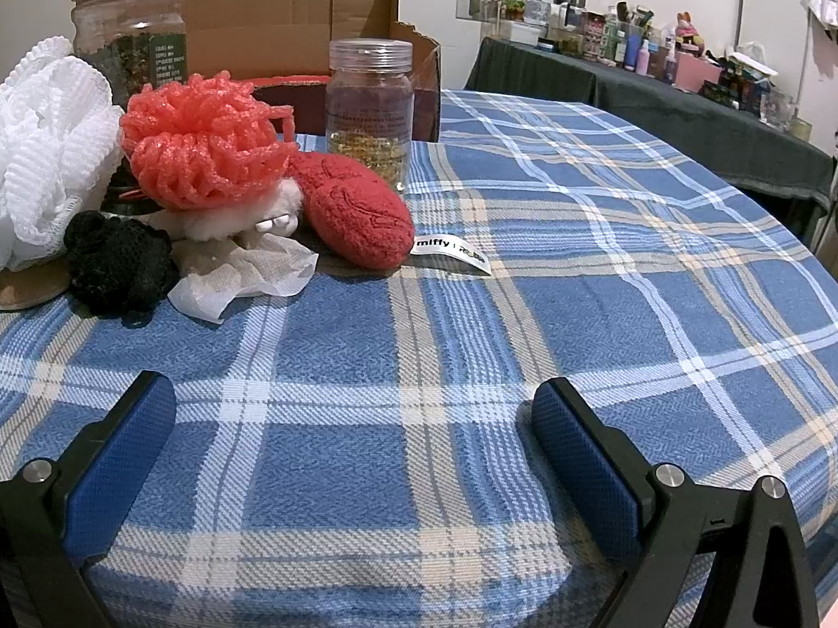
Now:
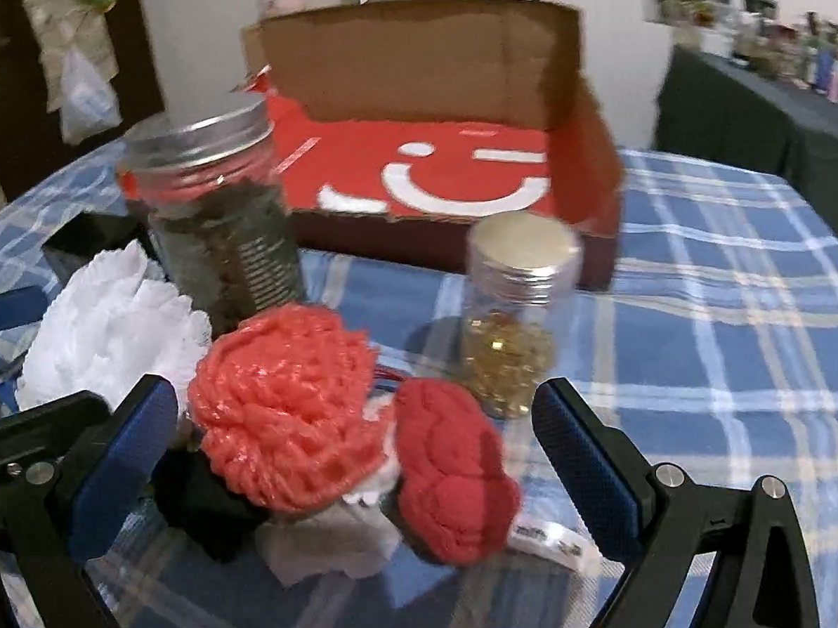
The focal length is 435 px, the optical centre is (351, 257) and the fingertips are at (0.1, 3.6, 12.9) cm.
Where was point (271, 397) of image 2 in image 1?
[199, 109]
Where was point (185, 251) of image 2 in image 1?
[103, 62]
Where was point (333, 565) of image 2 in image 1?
[261, 289]
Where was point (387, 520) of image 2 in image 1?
[301, 245]
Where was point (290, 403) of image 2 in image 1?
[216, 116]
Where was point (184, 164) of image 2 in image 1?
out of view
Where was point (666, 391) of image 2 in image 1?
[507, 182]
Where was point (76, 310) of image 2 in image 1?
[16, 84]
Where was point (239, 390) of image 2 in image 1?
[173, 101]
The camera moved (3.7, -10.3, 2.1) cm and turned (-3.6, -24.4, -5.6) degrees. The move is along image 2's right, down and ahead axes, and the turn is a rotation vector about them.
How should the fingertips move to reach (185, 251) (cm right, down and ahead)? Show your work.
Match in image 1: (103, 62)
Lens distortion: too large to triangulate
Depth: about 15.2 cm
Right of the camera: about -6.1 cm
Down from the camera: about -0.2 cm
Offset = (right, down, depth) - fingertips = (-6.1, -0.2, 15.2) - (0.1, 3.6, 12.9) = (-6.2, -3.8, 2.3) cm
If I closed now, would that point be between the fingertips? no
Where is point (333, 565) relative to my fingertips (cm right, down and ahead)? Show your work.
Match in image 1: (261, 289)
Lens distortion: too large to triangulate
Depth: about 12.0 cm
Right of the camera: about -0.6 cm
Down from the camera: about 10.5 cm
Offset = (right, down, depth) - fingertips = (-0.6, 10.5, 12.0) - (0.1, 3.6, 12.9) = (-0.7, 6.9, -0.9) cm
If I closed now, would that point be between the fingertips? no
